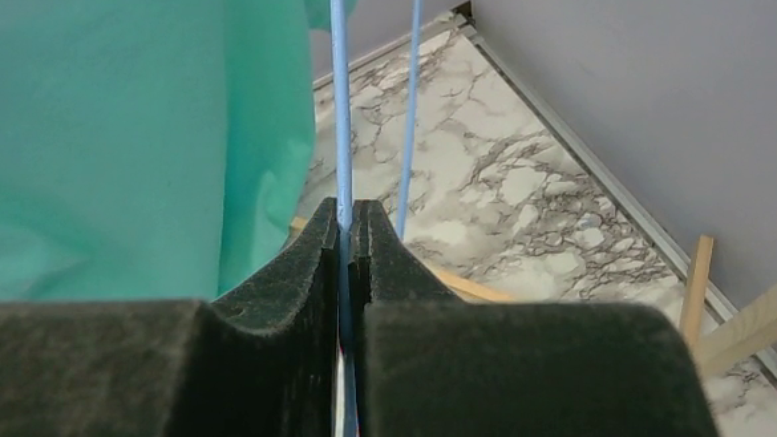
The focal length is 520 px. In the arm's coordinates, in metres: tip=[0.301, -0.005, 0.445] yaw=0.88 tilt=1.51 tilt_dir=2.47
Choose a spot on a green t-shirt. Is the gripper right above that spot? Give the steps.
Green t-shirt: pixel (130, 92)
Spot straight below the gripper: (477, 423)
Gap right in the image: about -0.204 m
Gap up in the image: about 0.187 m
Image right, in the arm's axes = (cos(yaw), sin(yaw)) = (cos(0.88), sin(0.88)) = (0.637, 0.771)
Image up, in the arm's axes = (-sin(yaw), cos(yaw)) = (-0.771, 0.637)
Move = gap right * image right + gap up * image up = -0.204 * (0.637, 0.771) + 0.187 * (-0.771, 0.637) = (-0.274, -0.038) m
New position = tip + move = (0.301, -0.005) + (-0.274, -0.038) = (0.027, -0.043) m
Distance to move = sqrt((-0.274)^2 + (-0.038)^2) = 0.277 m
Lined up (within 0.02 m)? 0.277 >= 0.02, so no
